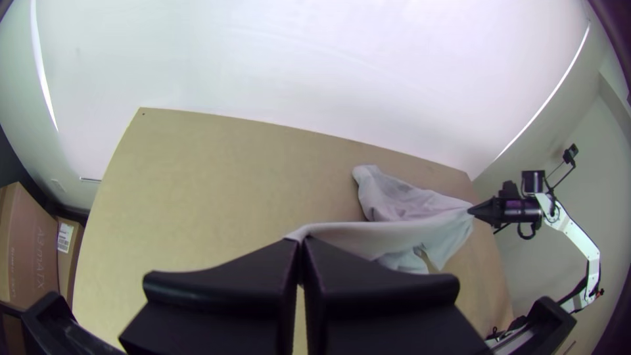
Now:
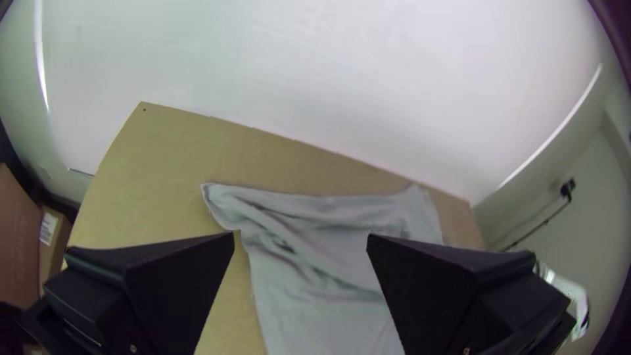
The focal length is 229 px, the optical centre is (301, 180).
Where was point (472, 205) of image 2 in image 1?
[473, 177]
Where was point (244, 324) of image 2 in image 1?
hidden
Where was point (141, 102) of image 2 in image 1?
[140, 108]
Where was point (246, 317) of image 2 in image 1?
hidden
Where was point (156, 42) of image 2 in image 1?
[146, 54]
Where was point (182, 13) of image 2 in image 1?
[164, 27]
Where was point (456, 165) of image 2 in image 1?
[446, 135]
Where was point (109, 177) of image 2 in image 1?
[117, 173]
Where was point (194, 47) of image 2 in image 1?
[179, 54]
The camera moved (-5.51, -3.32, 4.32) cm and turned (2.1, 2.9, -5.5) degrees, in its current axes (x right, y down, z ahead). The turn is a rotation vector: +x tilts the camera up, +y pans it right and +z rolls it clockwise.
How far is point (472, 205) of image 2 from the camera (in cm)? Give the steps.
In image 1: (473, 177)
Lens distortion: too large to triangulate
Depth by eye ≈ 98.4 cm
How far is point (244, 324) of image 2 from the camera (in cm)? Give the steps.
In image 1: hidden, so can't triangulate
Depth by eye ≈ 26.1 cm
